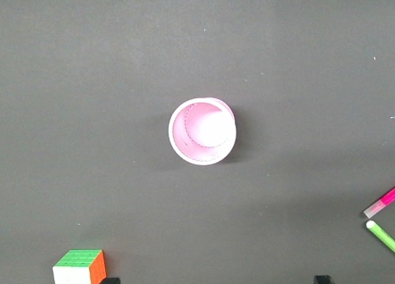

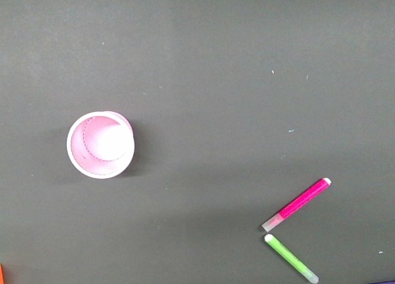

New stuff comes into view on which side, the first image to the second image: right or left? Right
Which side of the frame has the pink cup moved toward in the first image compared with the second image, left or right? Right
